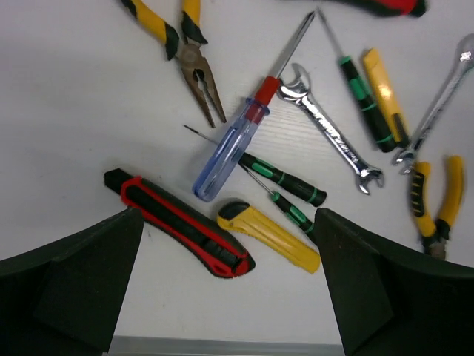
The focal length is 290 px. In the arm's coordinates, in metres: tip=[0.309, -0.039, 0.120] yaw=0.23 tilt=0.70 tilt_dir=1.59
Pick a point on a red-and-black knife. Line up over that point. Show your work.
Red-and-black knife: at (178, 233)
Where the gripper would land: (211, 177)
Offset right in the picture ≈ -0.031 m
Offset up in the picture ≈ -0.051 m
Picture right, in the arm's axes = (cos(yaw), sin(yaw)) = (cos(0.23), sin(0.23)) = (0.974, 0.228)
Picture up, in the arm's axes = (-sin(yaw), cos(yaw)) = (-0.228, 0.974)
Move = offset right × picture right + offset up × picture up = -0.031 × (0.974, 0.228) + (-0.051) × (-0.228, 0.974) = (-0.019, -0.057) m
Goal = tip + move = (0.309, -0.039) + (-0.019, -0.057) = (0.290, -0.096) m
Distance to move = √((-0.019)² + (-0.057)²) = 0.060 m
Lined up before moving (within 0.02 m)? 0.060 ≥ 0.02, so no
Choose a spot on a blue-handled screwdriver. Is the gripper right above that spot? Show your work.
Blue-handled screwdriver: at (226, 152)
Where the gripper would land: (211, 177)
Offset right in the picture ≈ 0.012 m
Offset up in the picture ≈ 0.021 m
Picture right, in the arm's axes = (cos(yaw), sin(yaw)) = (cos(0.23), sin(0.23)) = (0.974, 0.228)
Picture up, in the arm's axes = (-sin(yaw), cos(yaw)) = (-0.228, 0.974)
Move = offset right × picture right + offset up × picture up = 0.012 × (0.974, 0.228) + 0.021 × (-0.228, 0.974) = (0.007, 0.023) m
Goal = tip + move = (0.309, -0.039) + (0.007, 0.023) = (0.316, -0.016) m
Distance to move = √(0.007² + 0.023²) = 0.024 m
Lined up (within 0.02 m)? 0.024 ≥ 0.02, so no
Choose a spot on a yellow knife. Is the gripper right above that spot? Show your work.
Yellow knife: at (270, 237)
Where the gripper would land: (211, 177)
Offset right in the picture ≈ 0.055 m
Offset up in the picture ≈ -0.062 m
Picture right, in the arm's axes = (cos(yaw), sin(yaw)) = (cos(0.23), sin(0.23)) = (0.974, 0.228)
Picture up, in the arm's axes = (-sin(yaw), cos(yaw)) = (-0.228, 0.974)
Move = offset right × picture right + offset up × picture up = 0.055 × (0.974, 0.228) + (-0.062) × (-0.228, 0.974) = (0.068, -0.048) m
Goal = tip + move = (0.309, -0.039) + (0.068, -0.048) = (0.377, -0.087) m
Distance to move = √(0.068² + (-0.048)²) = 0.083 m
Lined up (within 0.02 m)? 0.083 ≥ 0.02, so no
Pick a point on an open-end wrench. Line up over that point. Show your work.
Open-end wrench: at (329, 130)
Where the gripper would land: (211, 177)
Offset right in the picture ≈ 0.112 m
Offset up in the picture ≈ 0.037 m
Picture right, in the arm's axes = (cos(yaw), sin(yaw)) = (cos(0.23), sin(0.23)) = (0.974, 0.228)
Picture up, in the arm's axes = (-sin(yaw), cos(yaw)) = (-0.228, 0.974)
Move = offset right × picture right + offset up × picture up = 0.112 × (0.974, 0.228) + 0.037 × (-0.228, 0.974) = (0.101, 0.062) m
Goal = tip + move = (0.309, -0.039) + (0.101, 0.062) = (0.410, 0.023) m
Distance to move = √(0.101² + 0.062²) = 0.119 m
Lined up before moving (within 0.02 m)? 0.119 ≥ 0.02, so no
